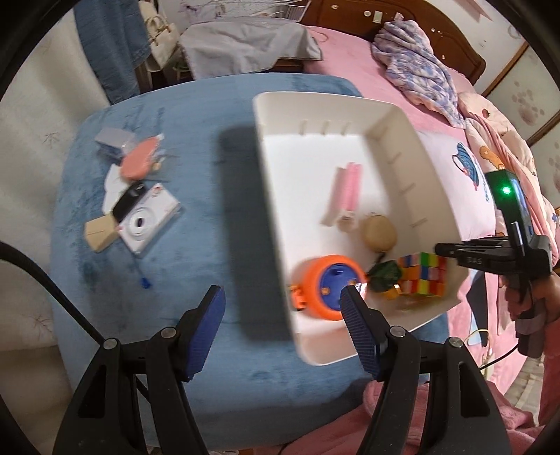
Which is closer to the camera if you compare the surface at (174, 143) and the surface at (317, 342)?
surface at (317, 342)

What's farther from the viewpoint: the surface at (296, 296) or the surface at (219, 164)?
surface at (219, 164)

From the camera, how far is the surface at (236, 400)? I need it in inches. Leave out the unit.
8.1

Please give distance of the surface at (213, 364) from the surface at (158, 96). I need it in inches. Leave out the unit.
19.3

